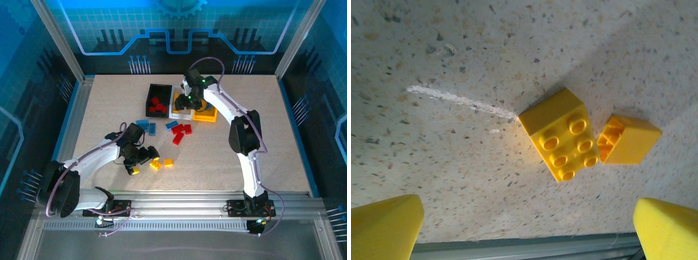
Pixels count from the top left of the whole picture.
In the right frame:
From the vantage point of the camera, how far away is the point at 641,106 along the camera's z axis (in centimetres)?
14.9

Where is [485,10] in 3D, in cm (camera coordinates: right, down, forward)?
(-1.5, -4.8, 8.4)

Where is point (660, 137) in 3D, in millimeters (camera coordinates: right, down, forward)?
(116, 7, 180)

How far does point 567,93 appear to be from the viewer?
0.379 feet

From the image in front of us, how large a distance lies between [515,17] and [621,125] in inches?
3.65

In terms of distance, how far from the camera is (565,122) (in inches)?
4.22

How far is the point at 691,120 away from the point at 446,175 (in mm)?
200

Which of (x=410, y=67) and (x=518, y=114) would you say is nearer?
(x=410, y=67)

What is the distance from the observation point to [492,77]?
3.99 inches

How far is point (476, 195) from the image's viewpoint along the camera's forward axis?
147 millimetres

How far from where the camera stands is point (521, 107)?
116mm

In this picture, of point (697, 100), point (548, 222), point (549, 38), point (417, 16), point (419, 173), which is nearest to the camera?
point (417, 16)

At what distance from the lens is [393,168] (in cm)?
11.3

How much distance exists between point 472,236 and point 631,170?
0.152 meters

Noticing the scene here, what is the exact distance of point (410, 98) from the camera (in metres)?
0.094

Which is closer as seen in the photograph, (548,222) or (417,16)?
(417,16)

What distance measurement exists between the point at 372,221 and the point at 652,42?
0.154 m
